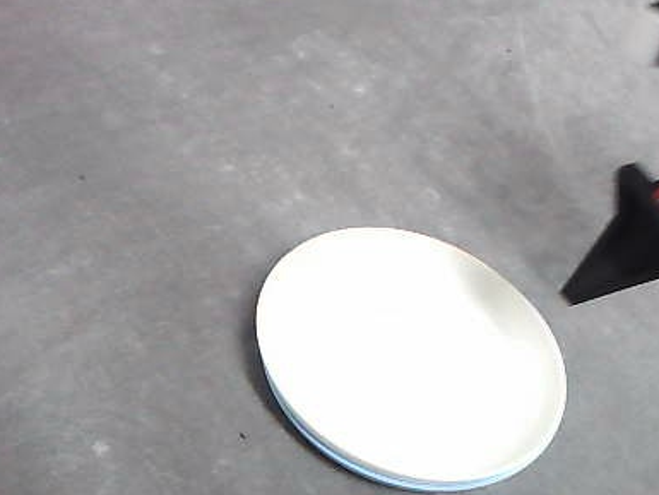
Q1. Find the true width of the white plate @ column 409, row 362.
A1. 8.0 inches

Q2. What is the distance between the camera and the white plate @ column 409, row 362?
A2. 20.1 inches

